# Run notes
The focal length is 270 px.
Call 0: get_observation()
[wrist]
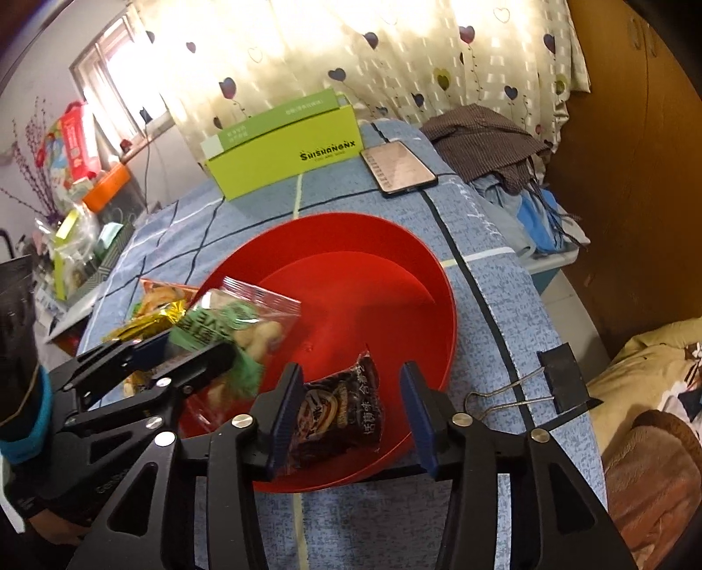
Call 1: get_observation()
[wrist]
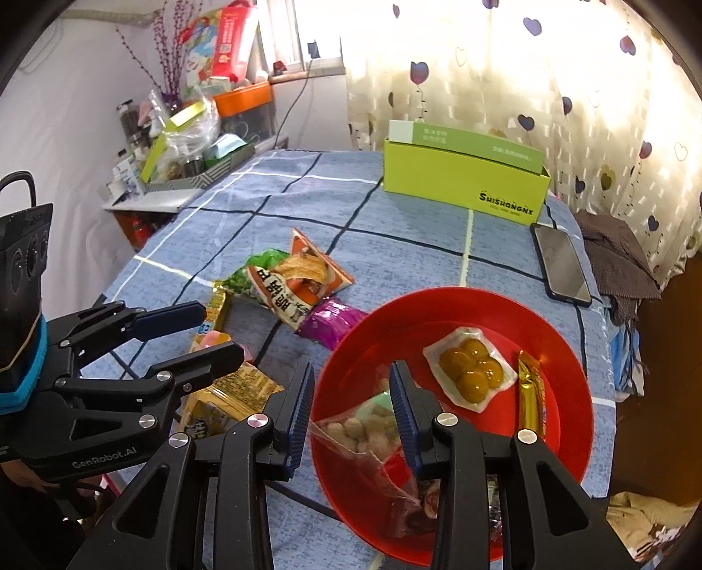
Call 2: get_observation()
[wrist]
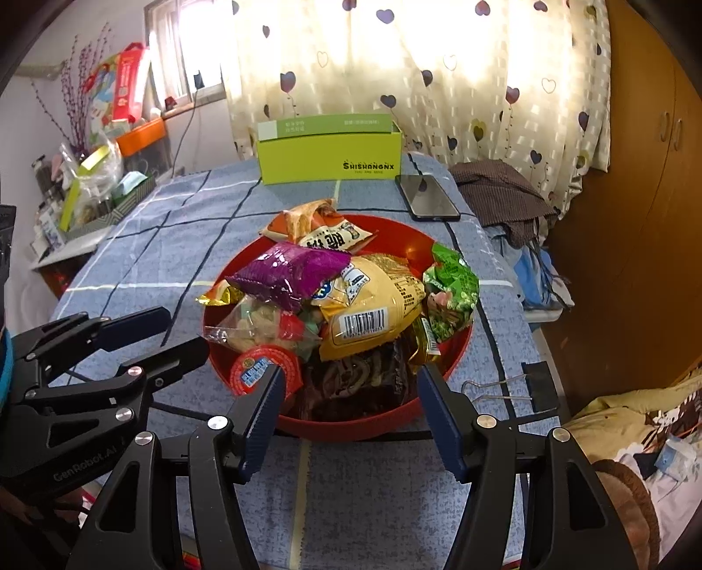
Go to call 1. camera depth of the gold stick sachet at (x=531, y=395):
17 centimetres.
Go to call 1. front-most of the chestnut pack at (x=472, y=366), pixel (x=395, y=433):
Pixel (x=395, y=433).
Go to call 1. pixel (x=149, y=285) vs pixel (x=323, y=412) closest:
Pixel (x=323, y=412).
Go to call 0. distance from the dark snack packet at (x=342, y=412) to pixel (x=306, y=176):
38 centimetres.
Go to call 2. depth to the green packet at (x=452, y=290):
17 centimetres.
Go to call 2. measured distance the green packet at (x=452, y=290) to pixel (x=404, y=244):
12 centimetres.
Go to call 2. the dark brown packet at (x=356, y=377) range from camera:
18 centimetres.
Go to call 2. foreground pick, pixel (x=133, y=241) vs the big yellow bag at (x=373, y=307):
The big yellow bag at (x=373, y=307).
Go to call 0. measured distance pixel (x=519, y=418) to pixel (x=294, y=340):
18 centimetres.
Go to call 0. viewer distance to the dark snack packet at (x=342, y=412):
14 centimetres.
